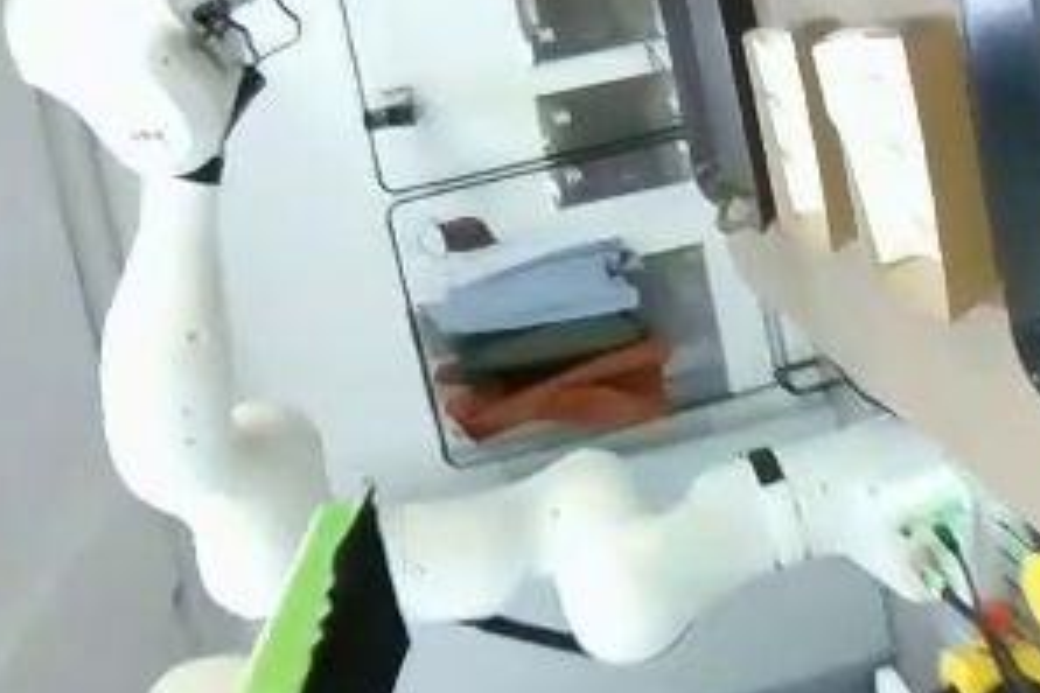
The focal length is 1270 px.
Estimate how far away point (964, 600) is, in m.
1.098
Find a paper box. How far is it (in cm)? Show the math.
Position in the image: (898, 96)
Edge pixels: (881, 28), (953, 317)
Apparent size = sqrt((953 - 881)**2 + (317 - 28)**2) = 298 px
Physical size ~ 14.9 cm
Distance from the camera = focal length * physical size / apparent size = 1270 * 14.9 / 298 = 63.5 cm
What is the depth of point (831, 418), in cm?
484.9
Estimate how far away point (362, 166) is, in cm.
434.4
